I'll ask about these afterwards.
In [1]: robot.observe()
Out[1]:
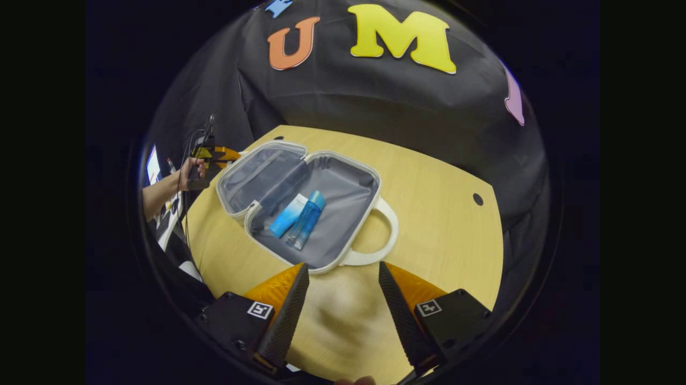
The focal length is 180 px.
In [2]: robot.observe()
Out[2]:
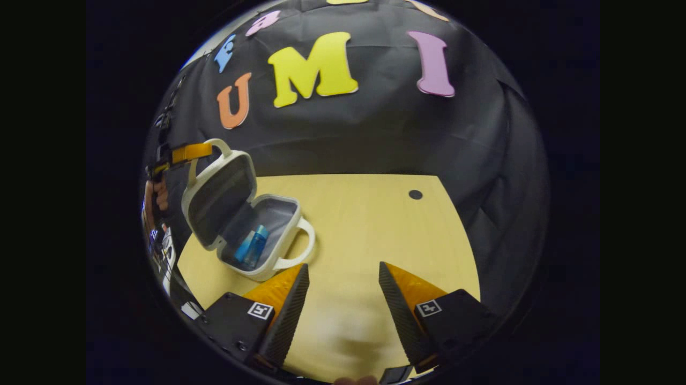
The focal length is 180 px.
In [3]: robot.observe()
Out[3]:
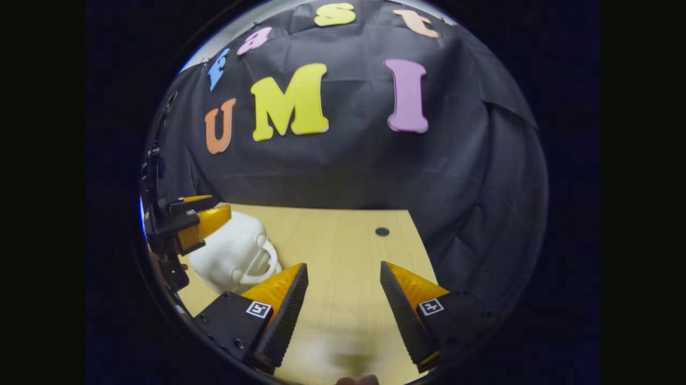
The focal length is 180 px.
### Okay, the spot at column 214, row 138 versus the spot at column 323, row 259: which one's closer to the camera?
spot at column 323, row 259

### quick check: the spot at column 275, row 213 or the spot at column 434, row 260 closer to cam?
spot at column 275, row 213

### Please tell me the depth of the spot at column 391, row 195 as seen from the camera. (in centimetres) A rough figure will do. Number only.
74

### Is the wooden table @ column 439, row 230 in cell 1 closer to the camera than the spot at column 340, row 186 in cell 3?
yes

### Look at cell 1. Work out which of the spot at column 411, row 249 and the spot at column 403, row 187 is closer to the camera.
spot at column 411, row 249

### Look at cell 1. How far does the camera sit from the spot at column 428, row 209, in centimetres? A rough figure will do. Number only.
42

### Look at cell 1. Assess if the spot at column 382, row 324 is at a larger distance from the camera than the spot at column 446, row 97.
no

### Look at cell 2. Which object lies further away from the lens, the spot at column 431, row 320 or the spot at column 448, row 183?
spot at column 448, row 183

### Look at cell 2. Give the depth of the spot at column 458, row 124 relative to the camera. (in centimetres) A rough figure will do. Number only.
51

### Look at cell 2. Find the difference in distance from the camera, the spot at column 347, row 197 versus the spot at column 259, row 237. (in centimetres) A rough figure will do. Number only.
18

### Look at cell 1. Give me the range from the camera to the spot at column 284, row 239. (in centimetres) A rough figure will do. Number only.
37

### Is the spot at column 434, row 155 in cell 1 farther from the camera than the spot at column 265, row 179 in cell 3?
no

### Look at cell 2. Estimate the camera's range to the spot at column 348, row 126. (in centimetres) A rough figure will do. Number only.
63

